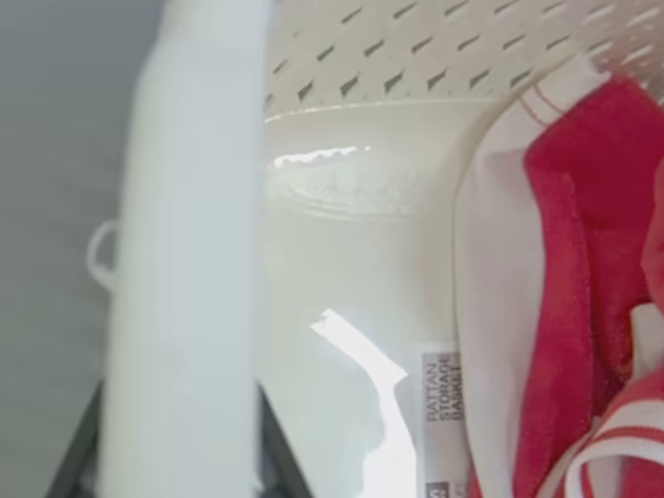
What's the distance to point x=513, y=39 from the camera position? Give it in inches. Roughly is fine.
8 in

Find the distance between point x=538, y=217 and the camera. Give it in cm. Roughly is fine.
23 cm

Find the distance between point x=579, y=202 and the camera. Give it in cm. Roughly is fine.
23 cm

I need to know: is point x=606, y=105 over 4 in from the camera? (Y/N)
Y

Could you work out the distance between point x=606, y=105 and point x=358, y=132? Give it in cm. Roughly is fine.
6 cm

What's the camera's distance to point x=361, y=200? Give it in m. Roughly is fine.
0.23 m

